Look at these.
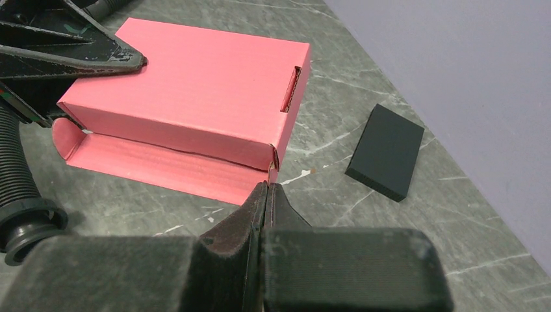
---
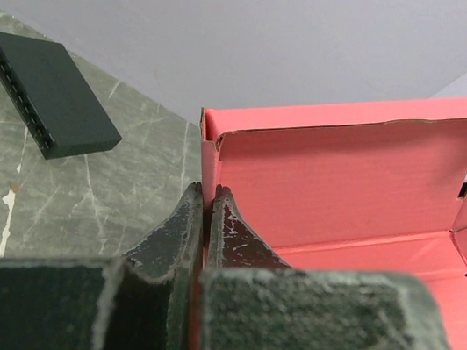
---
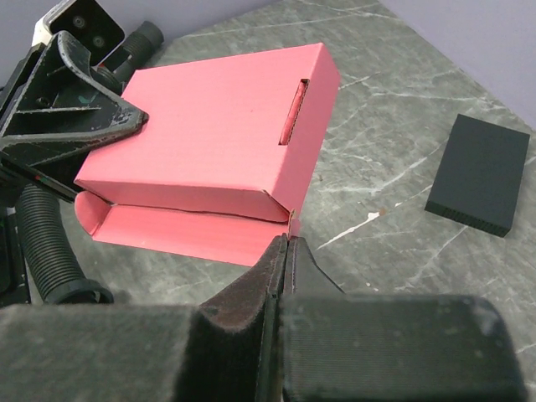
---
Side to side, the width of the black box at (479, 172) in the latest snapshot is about 0.101 metres.
